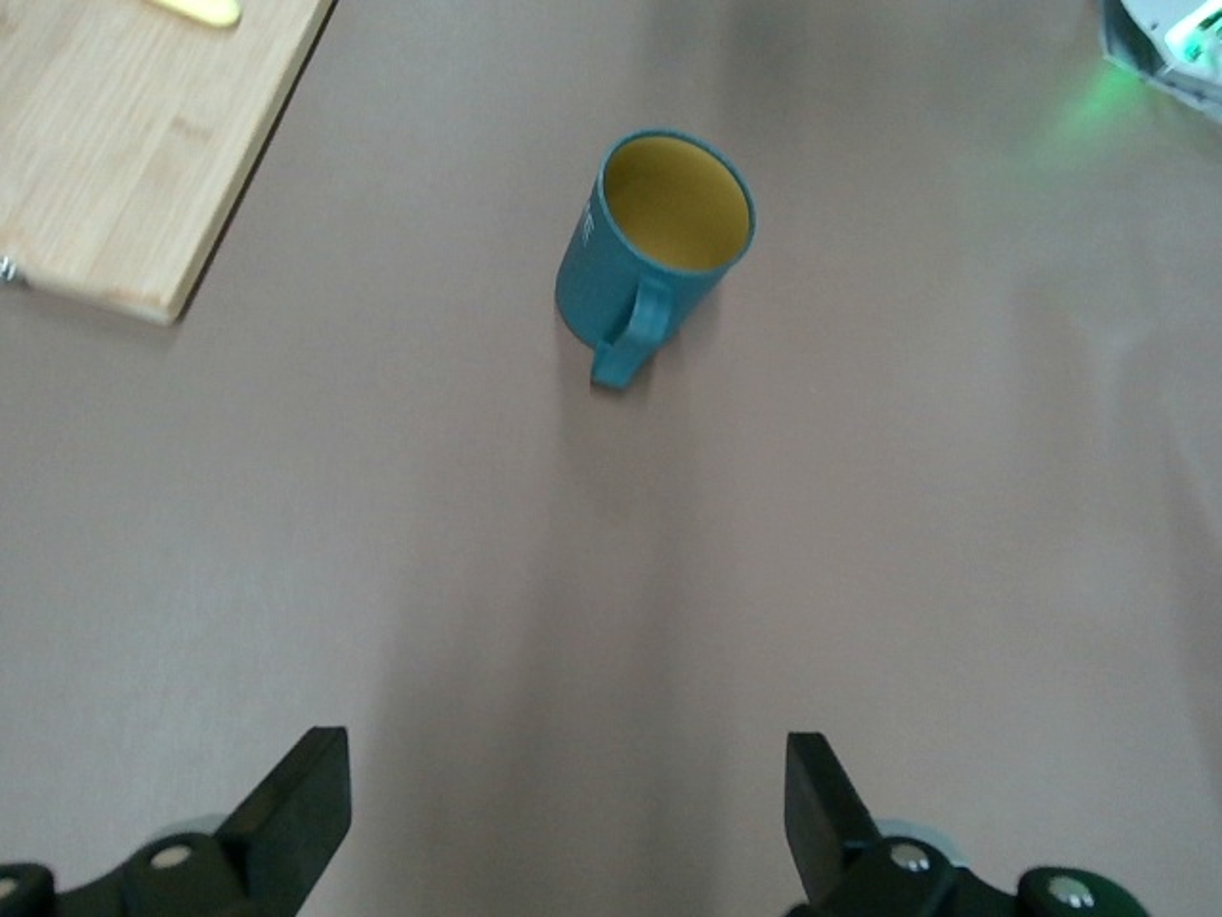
To grasp the cup, the gripper must open about 0.07 m.
Measured along its longest side, the cup is about 0.12 m.
